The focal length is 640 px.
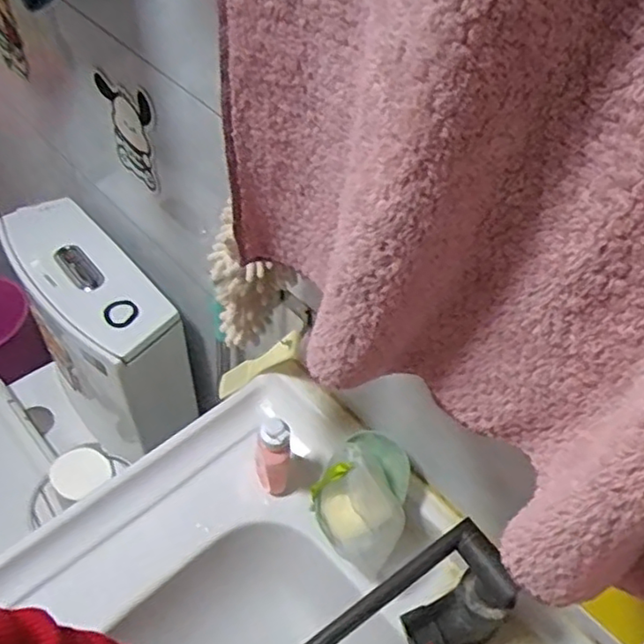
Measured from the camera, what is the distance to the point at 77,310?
937 mm

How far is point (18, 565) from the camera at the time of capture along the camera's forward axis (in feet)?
2.039

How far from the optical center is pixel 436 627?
563 mm

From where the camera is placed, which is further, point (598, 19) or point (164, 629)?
point (164, 629)

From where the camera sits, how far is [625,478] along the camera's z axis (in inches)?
9.29

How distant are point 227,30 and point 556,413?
258mm

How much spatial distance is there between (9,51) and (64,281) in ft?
1.187

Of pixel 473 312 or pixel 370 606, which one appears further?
pixel 370 606

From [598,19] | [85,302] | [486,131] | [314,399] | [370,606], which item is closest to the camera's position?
[598,19]

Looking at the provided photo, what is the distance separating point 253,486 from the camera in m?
0.722

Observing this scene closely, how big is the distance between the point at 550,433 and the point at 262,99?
23.8cm

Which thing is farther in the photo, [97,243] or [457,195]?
[97,243]

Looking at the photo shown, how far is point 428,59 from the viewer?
8.59 inches

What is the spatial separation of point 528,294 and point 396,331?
0.236ft

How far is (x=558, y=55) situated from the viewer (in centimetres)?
21.7

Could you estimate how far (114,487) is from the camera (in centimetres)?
67.7

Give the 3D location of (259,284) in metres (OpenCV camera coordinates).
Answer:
(-0.049, -0.030, 0.503)

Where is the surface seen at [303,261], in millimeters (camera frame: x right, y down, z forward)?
(-12, -41, 434)

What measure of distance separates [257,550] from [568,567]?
0.456 meters

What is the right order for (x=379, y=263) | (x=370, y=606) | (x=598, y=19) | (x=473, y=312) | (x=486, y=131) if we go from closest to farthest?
1. (x=598, y=19)
2. (x=486, y=131)
3. (x=379, y=263)
4. (x=473, y=312)
5. (x=370, y=606)

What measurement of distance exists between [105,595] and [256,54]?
1.750ft

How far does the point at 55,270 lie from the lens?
0.954 metres

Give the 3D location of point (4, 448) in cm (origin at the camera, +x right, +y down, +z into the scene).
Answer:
(-54.6, 21.8, 109.6)
